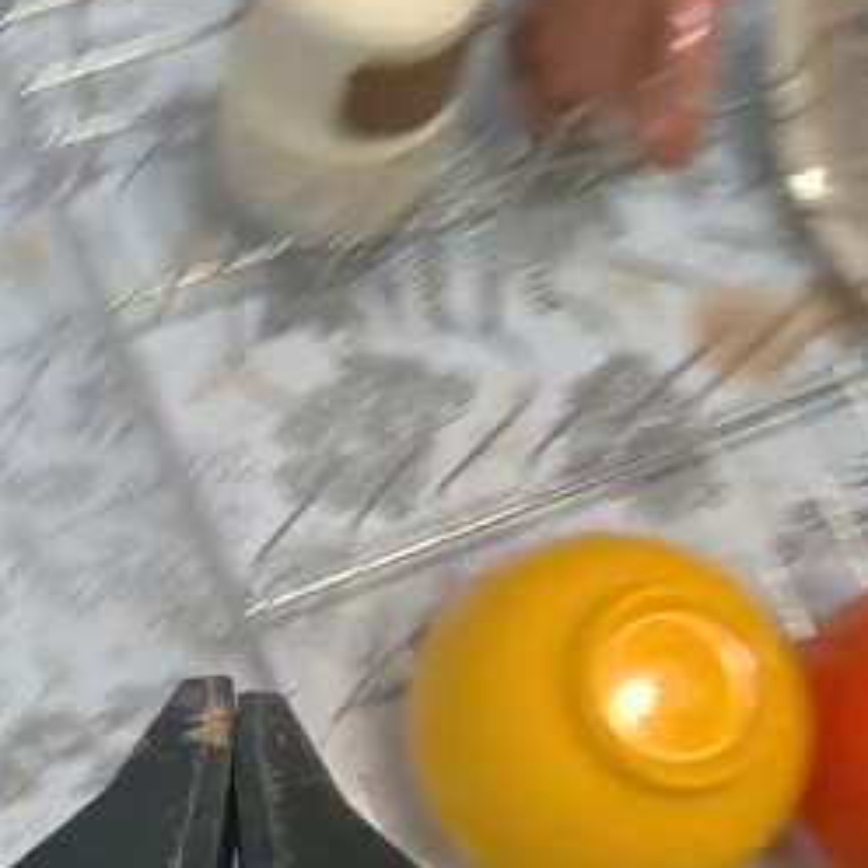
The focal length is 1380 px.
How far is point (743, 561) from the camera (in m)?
0.451
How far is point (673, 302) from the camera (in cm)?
48.1
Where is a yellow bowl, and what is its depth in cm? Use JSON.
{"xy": [610, 705], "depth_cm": 34.3}
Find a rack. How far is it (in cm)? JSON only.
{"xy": [596, 344], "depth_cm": 47.2}
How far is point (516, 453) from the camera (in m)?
0.455
